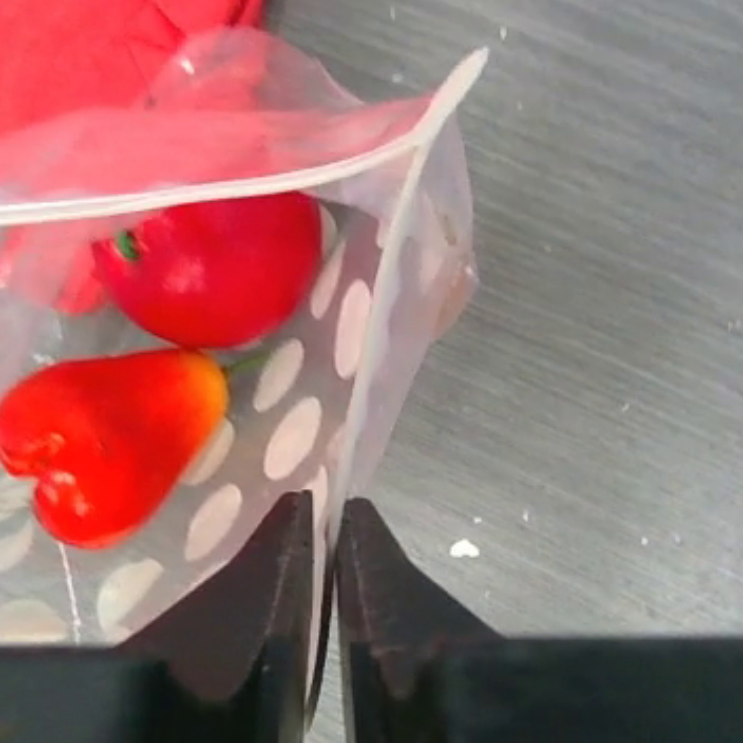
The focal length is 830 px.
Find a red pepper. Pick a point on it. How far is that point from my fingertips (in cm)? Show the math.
Where the fingertips would meet: at (322, 514), depth ≈ 14.9 cm
Red pepper: at (104, 431), depth ≈ 26.5 cm
Forward = object depth − fingertip depth = 26.5 − 14.9 = 11.6 cm
Right of the fingertips ≈ -7.1 cm
Down from the fingertips ≈ -1.2 cm
Total distance = √(forward² + right² + down²) = √(11.6² + (-7.1)² + (-1.2)²) = 13.7 cm
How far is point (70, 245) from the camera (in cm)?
33.0
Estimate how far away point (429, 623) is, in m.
0.087
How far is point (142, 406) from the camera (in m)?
0.276
